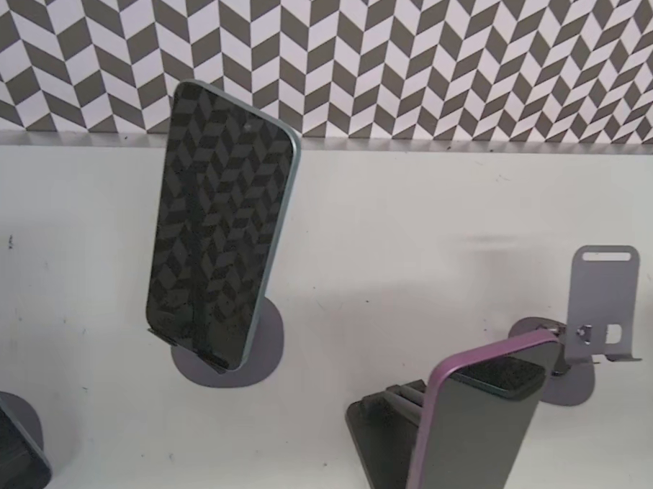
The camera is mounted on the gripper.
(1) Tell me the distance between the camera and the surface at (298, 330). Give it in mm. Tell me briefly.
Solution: 393 mm, roughly.
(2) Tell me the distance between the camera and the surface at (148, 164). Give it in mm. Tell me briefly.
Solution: 483 mm, roughly.
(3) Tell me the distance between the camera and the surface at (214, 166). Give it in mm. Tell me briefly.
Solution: 282 mm, roughly.
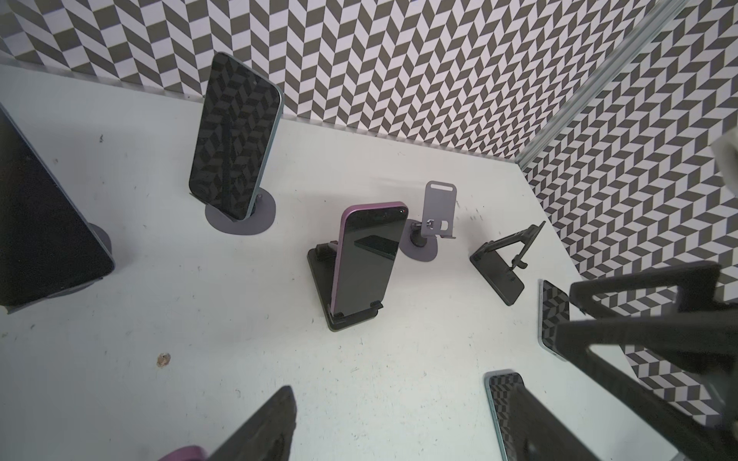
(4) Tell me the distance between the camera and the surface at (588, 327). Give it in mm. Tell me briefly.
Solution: 127 mm, roughly.
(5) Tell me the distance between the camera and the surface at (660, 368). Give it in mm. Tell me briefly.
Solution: 567 mm, roughly.
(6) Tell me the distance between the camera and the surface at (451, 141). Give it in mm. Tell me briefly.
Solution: 680 mm, roughly.
